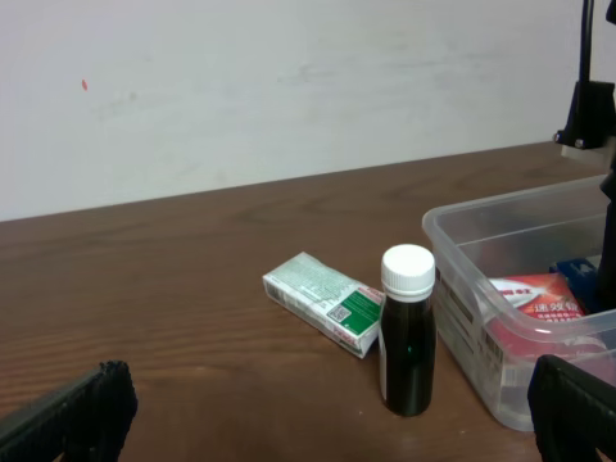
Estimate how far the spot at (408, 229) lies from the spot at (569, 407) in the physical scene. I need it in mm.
About 397 millimetres apart.
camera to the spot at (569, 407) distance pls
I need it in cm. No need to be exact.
8 centimetres or so.
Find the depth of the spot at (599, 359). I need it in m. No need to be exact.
I'd estimate 0.23 metres.
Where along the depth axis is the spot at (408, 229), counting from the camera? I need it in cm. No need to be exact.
The camera is 47 centimetres from the spot at (408, 229).
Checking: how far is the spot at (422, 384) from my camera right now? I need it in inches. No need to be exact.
Roughly 10 inches from the viewpoint.
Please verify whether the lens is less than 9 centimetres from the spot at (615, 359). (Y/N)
N
